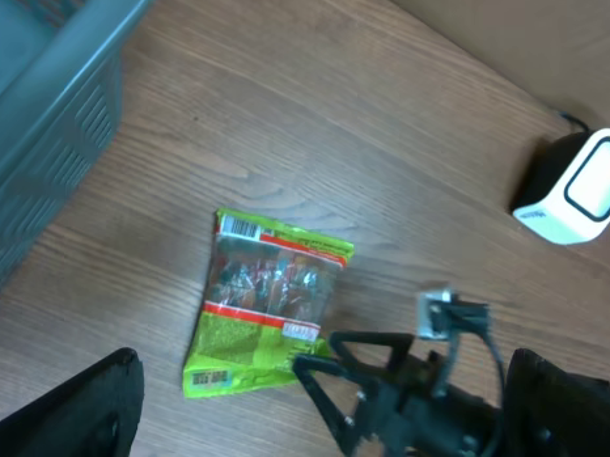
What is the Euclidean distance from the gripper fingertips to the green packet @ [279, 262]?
That's about 312 millimeters.
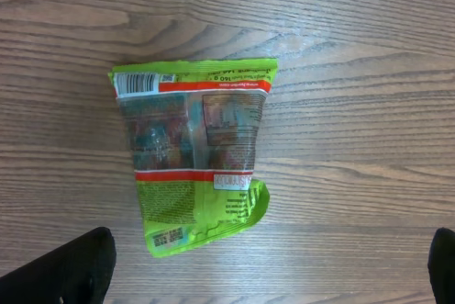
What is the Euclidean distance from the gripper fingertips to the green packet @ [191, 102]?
That's about 170 millimeters.
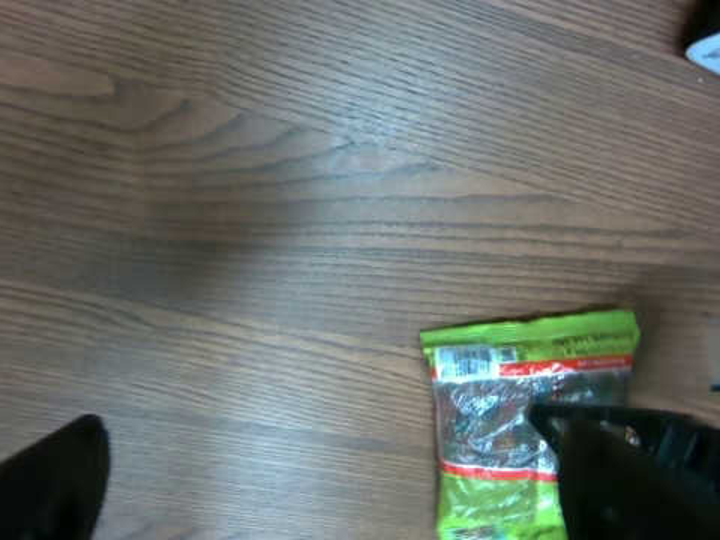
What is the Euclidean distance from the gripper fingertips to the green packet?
That's about 262 millimeters.
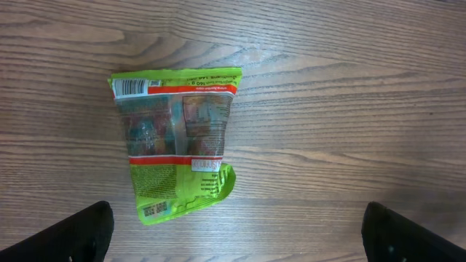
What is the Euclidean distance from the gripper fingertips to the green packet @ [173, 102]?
That's about 172 millimeters.
